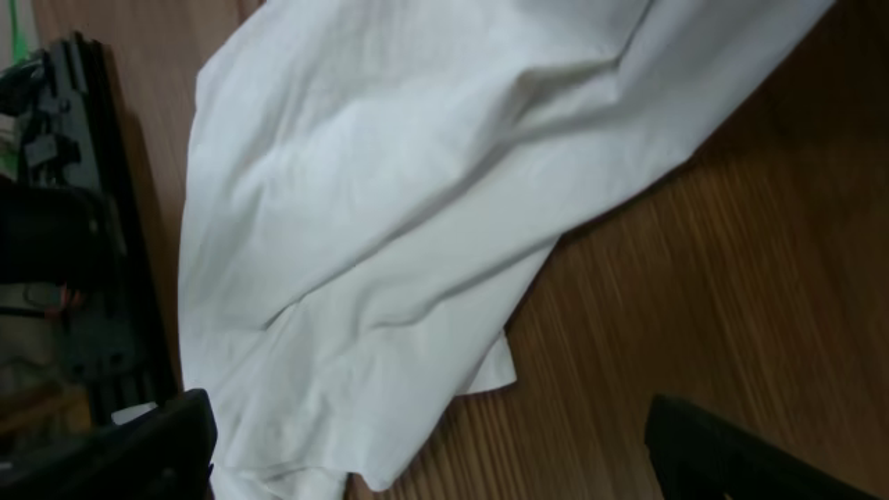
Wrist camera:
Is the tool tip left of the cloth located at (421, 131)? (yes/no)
No.
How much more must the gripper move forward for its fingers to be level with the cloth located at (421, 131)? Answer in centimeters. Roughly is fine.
Approximately 19 centimeters.
